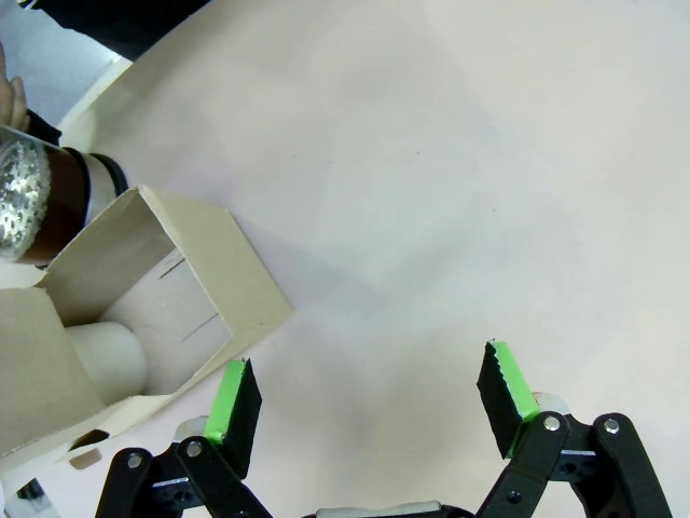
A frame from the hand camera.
<question>In this picture, how far from the camera is the point at (170, 222), in mm?</question>
<answer>164</answer>
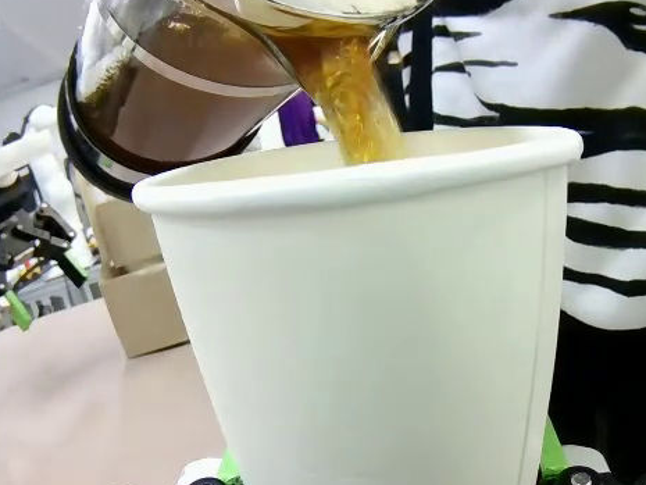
<question>In this picture, how far from the camera is the point at (84, 398), in mm?</question>
<answer>453</answer>
